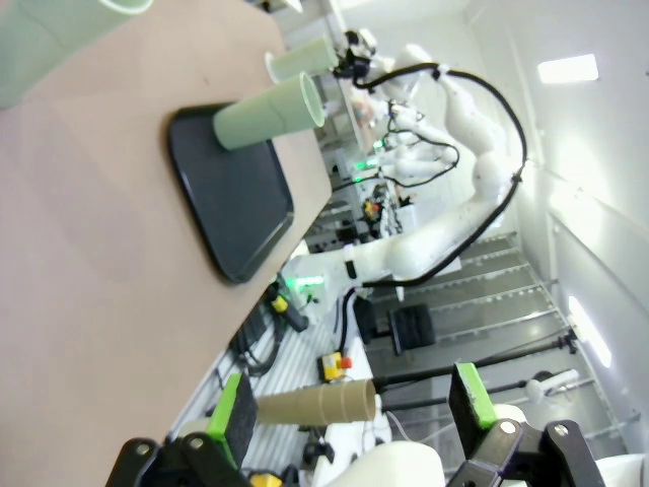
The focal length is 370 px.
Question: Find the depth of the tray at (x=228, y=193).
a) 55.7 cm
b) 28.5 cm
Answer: a

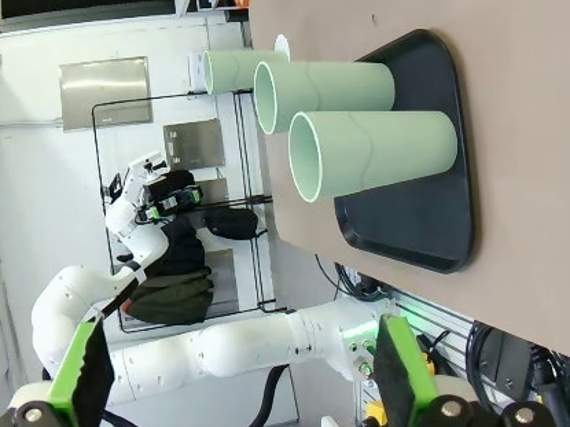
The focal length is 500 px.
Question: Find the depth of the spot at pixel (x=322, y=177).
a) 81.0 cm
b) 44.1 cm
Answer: b

